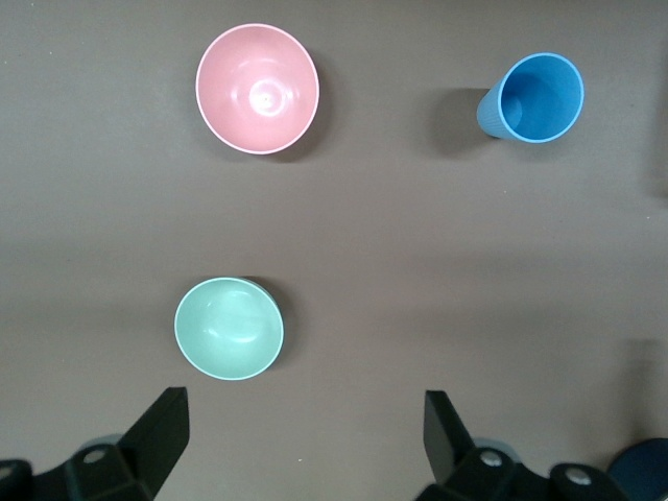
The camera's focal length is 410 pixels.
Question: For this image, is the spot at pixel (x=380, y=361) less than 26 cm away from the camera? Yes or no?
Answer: no

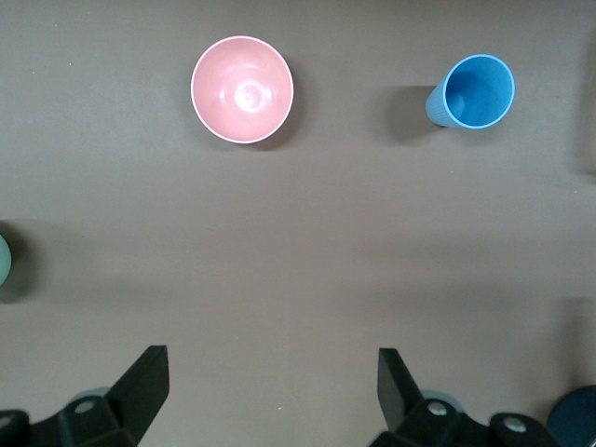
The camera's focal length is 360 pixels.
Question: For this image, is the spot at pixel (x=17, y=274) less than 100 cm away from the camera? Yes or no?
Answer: yes

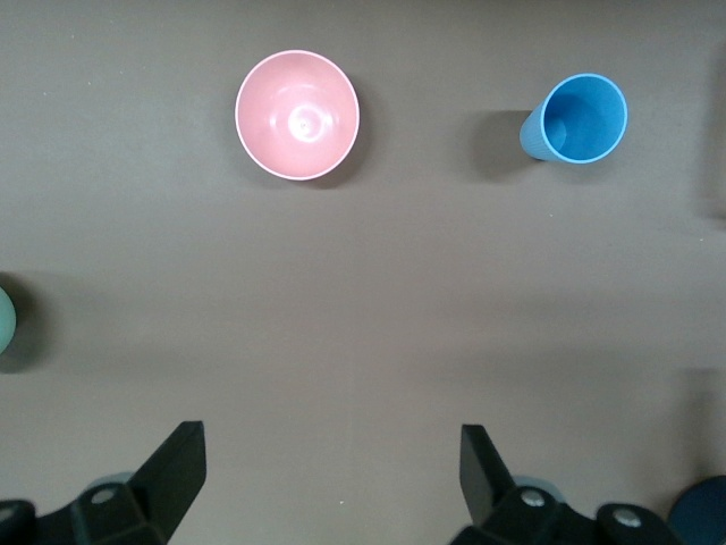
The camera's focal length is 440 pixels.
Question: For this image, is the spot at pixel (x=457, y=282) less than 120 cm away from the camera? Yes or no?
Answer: yes

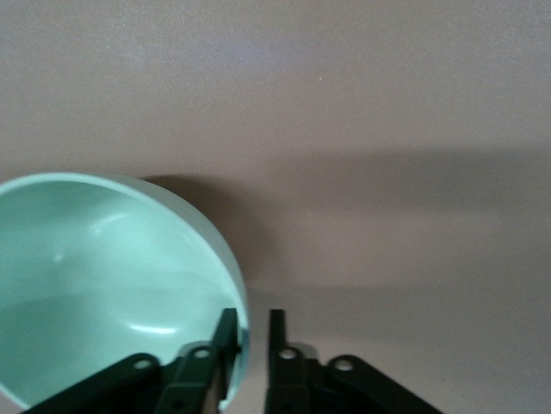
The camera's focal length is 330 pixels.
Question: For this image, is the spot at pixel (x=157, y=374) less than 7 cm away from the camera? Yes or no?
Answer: no

